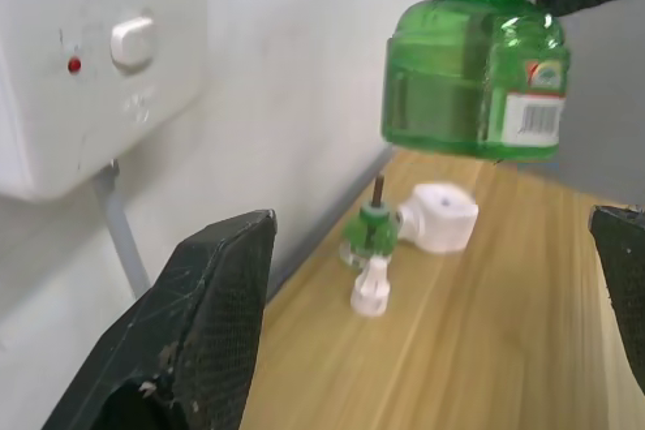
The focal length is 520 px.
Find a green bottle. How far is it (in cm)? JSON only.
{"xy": [477, 59], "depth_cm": 11.9}
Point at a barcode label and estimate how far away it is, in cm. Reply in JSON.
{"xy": [532, 117], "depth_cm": 12.2}
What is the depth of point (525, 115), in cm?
12.1
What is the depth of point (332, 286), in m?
0.383
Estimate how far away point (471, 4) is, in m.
0.123
